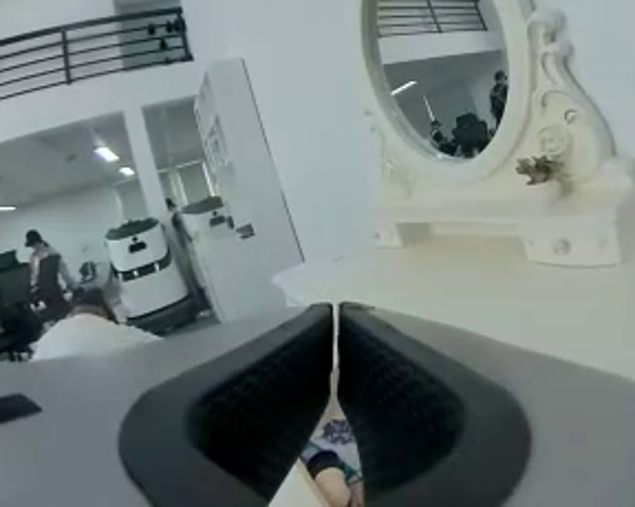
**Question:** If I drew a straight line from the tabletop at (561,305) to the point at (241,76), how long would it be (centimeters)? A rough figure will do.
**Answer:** Somewhere around 212 cm.

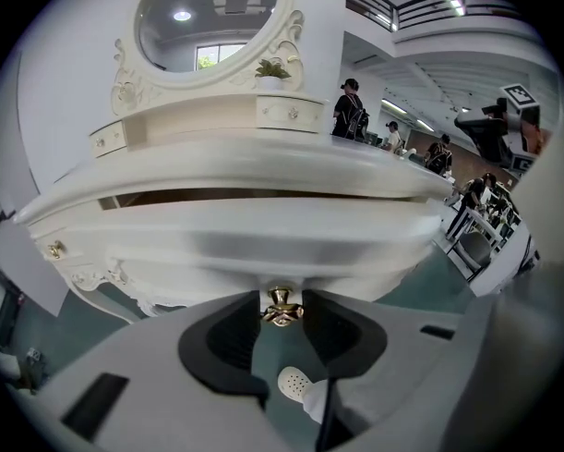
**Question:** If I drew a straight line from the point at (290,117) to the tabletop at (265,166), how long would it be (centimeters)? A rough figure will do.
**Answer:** Somewhere around 30 cm.

